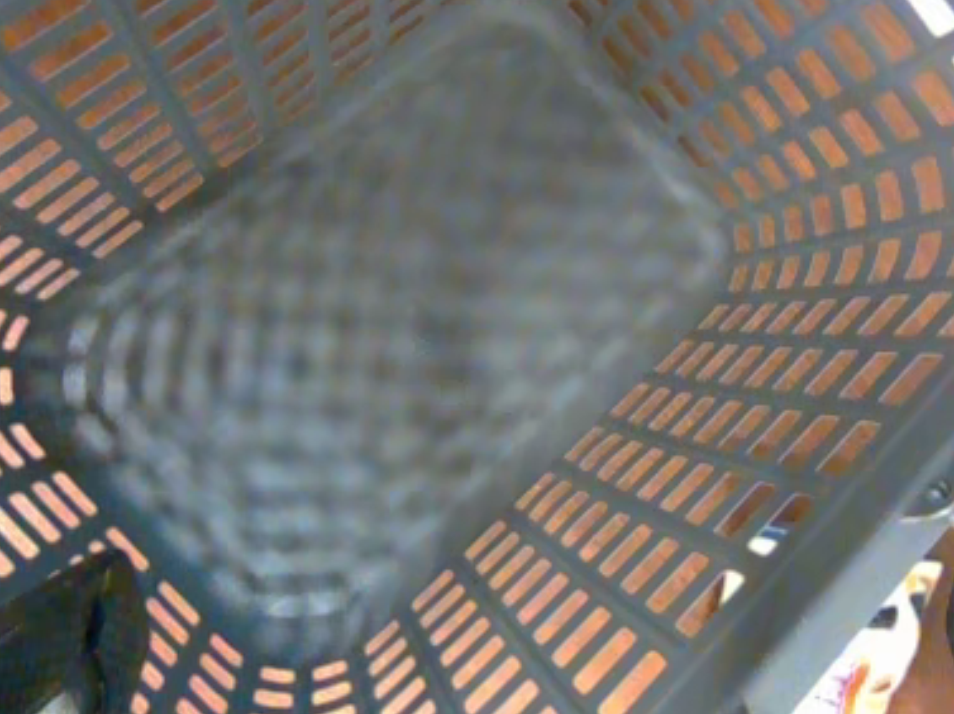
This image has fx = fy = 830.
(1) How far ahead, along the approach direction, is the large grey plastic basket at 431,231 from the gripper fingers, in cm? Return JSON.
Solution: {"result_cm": 35.9}
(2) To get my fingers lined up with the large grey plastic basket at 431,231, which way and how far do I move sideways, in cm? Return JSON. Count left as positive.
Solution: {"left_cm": 6.9}
